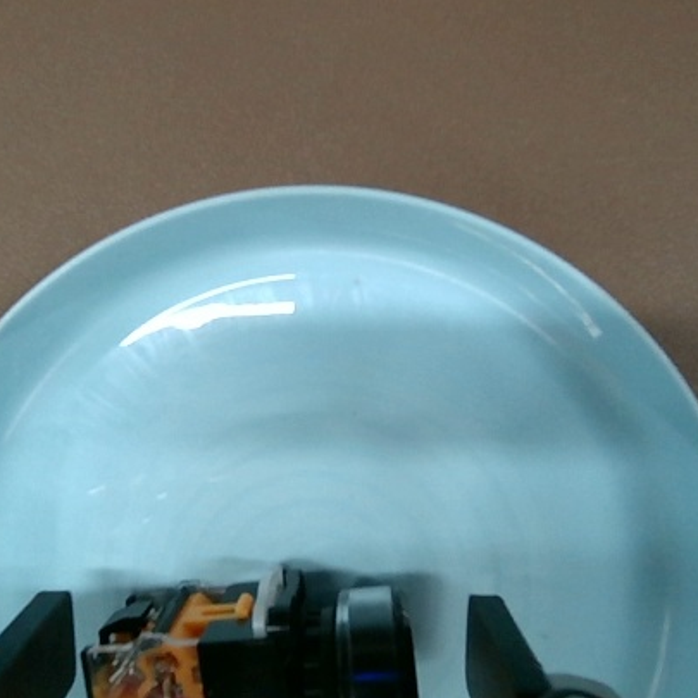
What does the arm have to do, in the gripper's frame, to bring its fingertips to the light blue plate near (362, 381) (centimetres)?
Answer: 2.2 centimeters to the right, 6.3 centimeters up, 0.6 centimeters back
